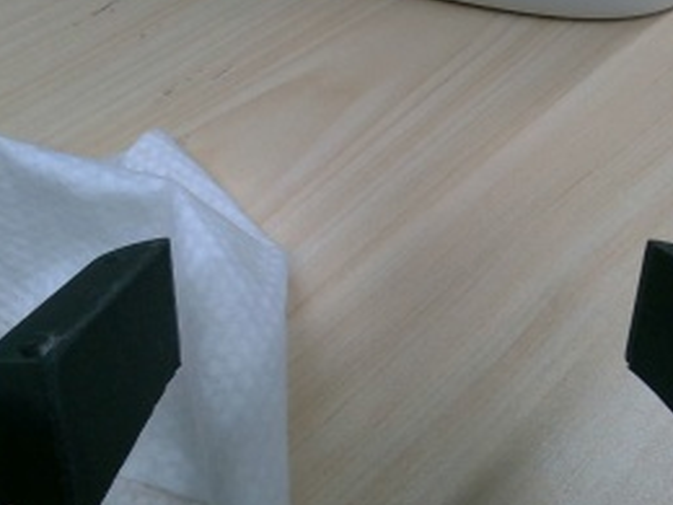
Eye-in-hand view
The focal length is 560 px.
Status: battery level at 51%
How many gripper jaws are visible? Two gripper jaws are visible.
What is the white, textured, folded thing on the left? A cloth or paper towel.
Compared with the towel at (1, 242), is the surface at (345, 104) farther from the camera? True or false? true
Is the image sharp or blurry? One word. Blurry
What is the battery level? The battery level is 51%.
